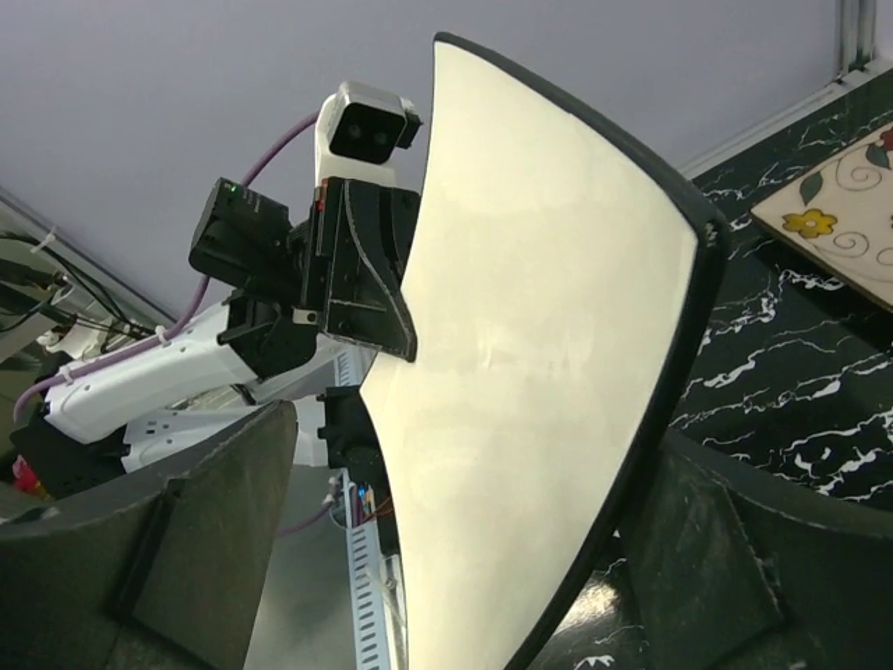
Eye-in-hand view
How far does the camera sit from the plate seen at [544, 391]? 149mm
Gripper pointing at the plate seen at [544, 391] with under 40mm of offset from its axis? Yes
